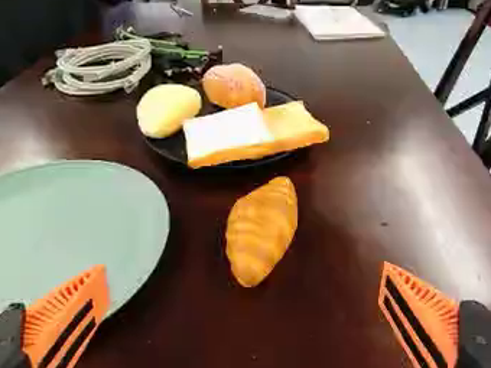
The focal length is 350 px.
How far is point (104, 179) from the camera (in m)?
0.419
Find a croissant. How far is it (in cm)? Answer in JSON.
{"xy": [260, 230], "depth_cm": 31.7}
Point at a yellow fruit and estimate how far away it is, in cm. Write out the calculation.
Position in the image: (166, 108)
Edges: (150, 89), (181, 125)
Size in pixels = √((181 − 150)² + (125 − 89)²) = 48 px
Actual size ≈ 6.7 cm
Distance from the camera = focal length × actual size / size in pixels = 350 × 6.7 / 48 = 48.9 cm
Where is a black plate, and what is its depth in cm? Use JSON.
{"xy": [162, 147], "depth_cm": 47.4}
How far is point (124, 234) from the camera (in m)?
0.358
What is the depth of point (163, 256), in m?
0.344
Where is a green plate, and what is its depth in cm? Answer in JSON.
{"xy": [35, 250], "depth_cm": 34.4}
